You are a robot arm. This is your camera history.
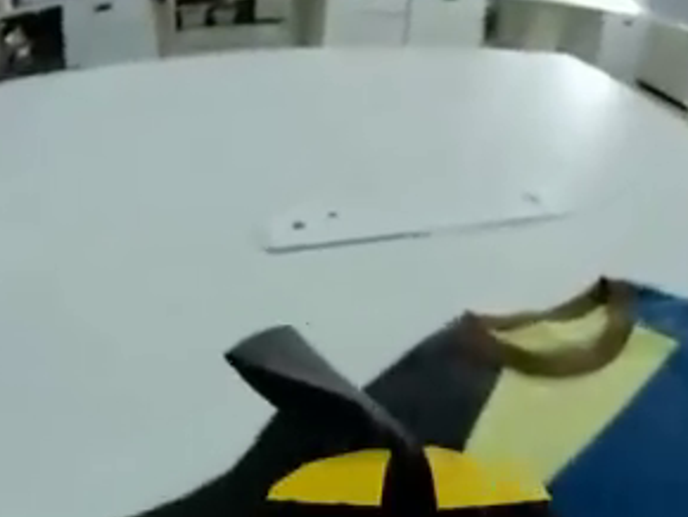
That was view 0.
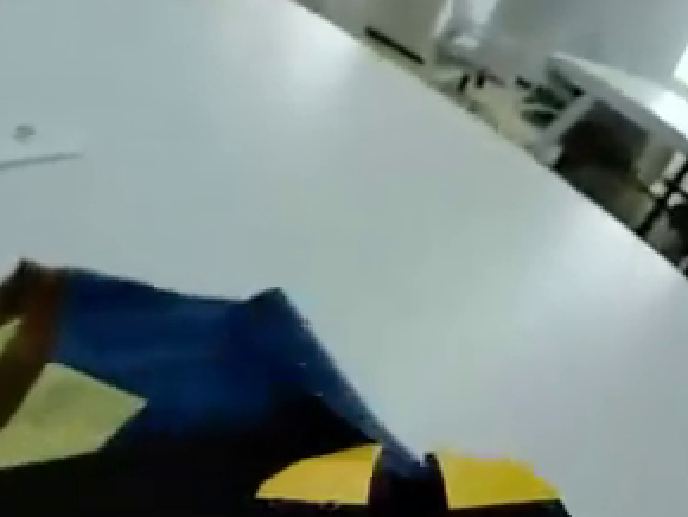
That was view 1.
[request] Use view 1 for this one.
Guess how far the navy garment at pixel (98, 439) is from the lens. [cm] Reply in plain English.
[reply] Maybe 14.8 cm.
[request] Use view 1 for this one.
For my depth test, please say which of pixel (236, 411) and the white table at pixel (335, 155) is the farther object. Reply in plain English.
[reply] The white table at pixel (335, 155) is the more distant one.
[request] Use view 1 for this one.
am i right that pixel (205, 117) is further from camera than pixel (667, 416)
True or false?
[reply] True
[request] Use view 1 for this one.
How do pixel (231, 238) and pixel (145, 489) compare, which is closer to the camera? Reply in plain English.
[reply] That's pixel (145, 489).
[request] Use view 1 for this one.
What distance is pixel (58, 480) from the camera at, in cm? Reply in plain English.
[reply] It's about 13.2 cm away.
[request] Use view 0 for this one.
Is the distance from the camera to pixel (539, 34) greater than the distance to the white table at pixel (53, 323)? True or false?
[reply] True
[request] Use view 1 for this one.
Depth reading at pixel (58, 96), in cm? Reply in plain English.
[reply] About 31.5 cm.
